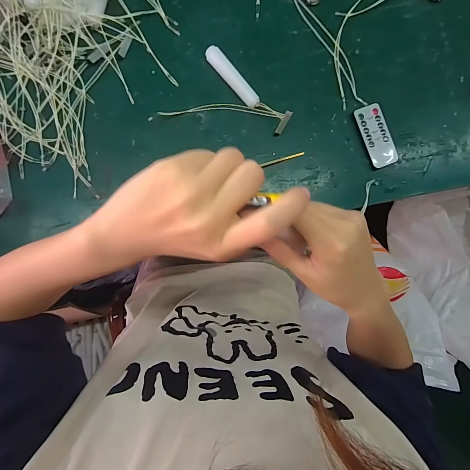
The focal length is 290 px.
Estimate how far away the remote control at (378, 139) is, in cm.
38.9
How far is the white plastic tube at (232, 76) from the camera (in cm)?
37.1
